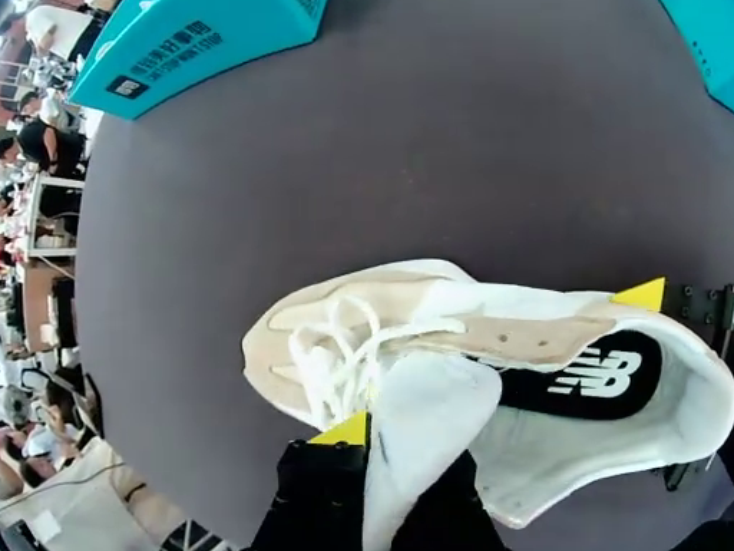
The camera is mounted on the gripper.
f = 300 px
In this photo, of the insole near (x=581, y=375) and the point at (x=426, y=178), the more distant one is the point at (x=426, y=178).
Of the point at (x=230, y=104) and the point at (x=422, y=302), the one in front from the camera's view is the point at (x=422, y=302).
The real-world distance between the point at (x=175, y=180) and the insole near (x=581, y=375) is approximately forty-one centimetres.
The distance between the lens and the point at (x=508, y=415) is fifteen centimetres.
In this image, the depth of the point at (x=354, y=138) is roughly twenty-two centimetres.
